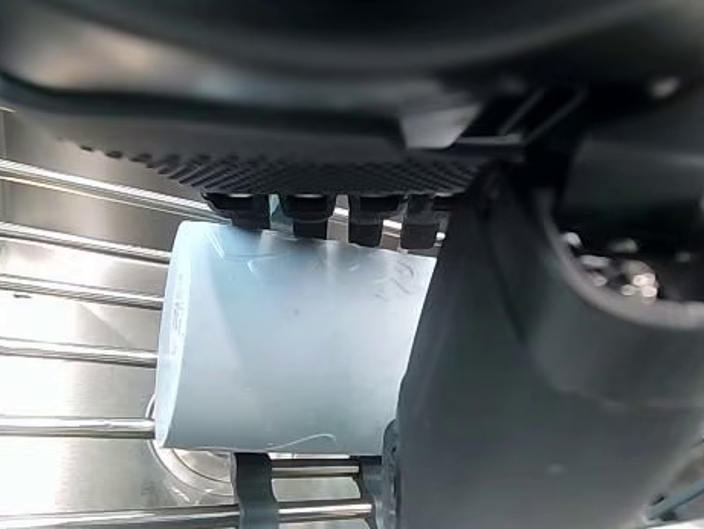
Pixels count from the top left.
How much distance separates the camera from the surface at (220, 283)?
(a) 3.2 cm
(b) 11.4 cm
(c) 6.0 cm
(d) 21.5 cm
(b)
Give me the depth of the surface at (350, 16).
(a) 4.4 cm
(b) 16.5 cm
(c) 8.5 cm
(a)
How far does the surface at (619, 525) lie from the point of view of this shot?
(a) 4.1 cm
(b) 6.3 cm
(b)
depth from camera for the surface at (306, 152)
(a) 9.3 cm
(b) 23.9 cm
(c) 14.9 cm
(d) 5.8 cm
(d)
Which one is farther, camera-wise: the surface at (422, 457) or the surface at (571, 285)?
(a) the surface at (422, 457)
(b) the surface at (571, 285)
(a)
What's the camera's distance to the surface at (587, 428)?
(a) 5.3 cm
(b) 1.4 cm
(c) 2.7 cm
(a)
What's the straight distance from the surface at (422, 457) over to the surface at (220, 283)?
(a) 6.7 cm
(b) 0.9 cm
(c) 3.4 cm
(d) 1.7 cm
(a)
